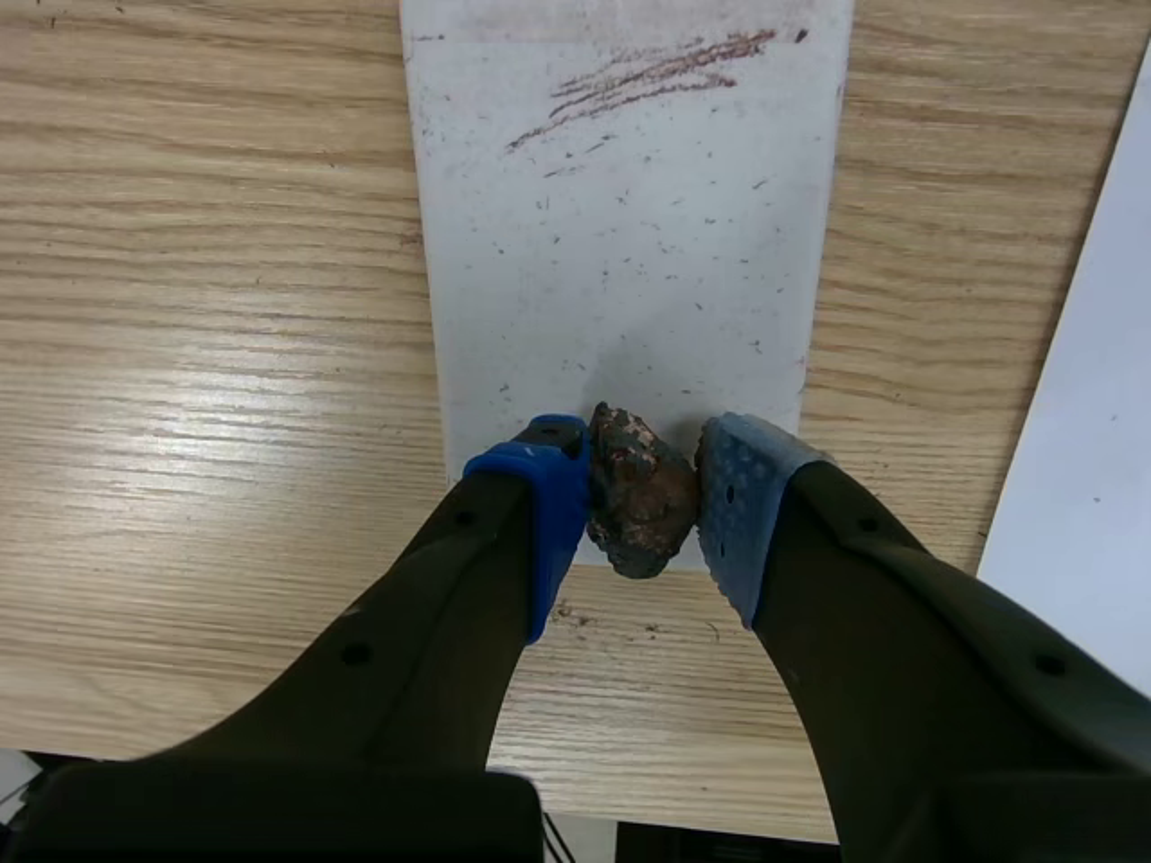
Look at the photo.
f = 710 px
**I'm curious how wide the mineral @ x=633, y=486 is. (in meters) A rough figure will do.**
0.02 m

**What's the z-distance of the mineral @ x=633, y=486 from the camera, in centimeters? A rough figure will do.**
13 cm

